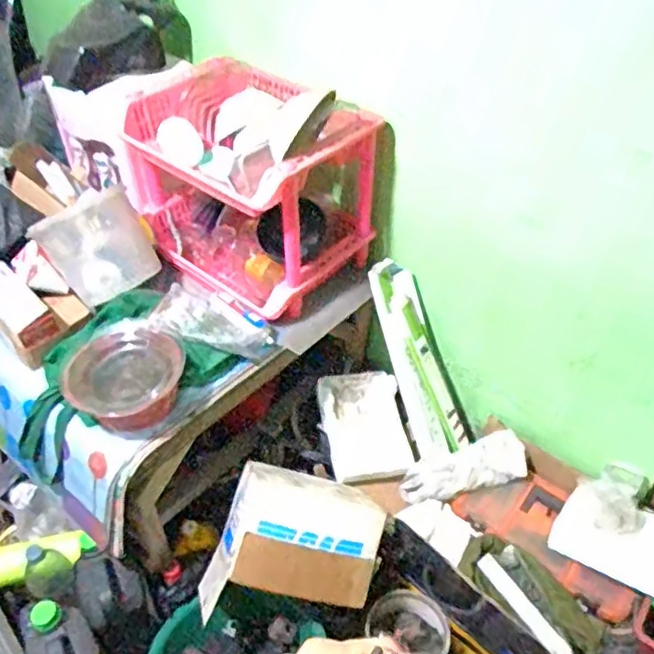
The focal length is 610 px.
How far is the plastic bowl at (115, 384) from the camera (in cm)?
113.1
